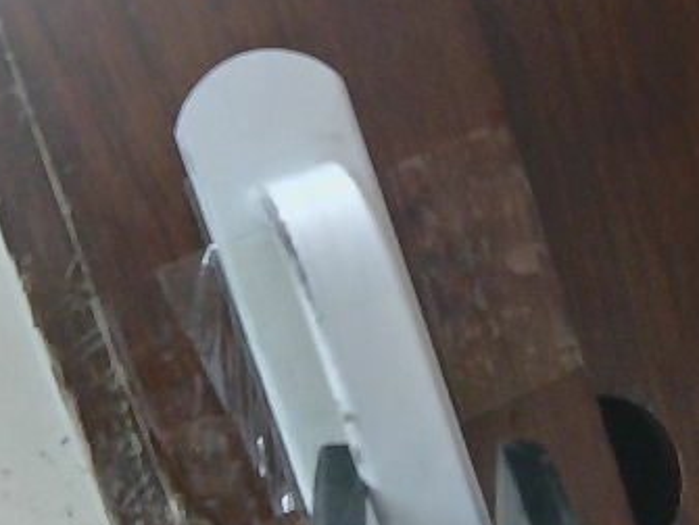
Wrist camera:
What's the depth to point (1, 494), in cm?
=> 18.9cm
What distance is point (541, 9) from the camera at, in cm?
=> 19.5cm
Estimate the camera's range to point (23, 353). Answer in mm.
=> 187mm
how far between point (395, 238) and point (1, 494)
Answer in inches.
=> 3.5in
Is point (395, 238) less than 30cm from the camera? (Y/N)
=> Y
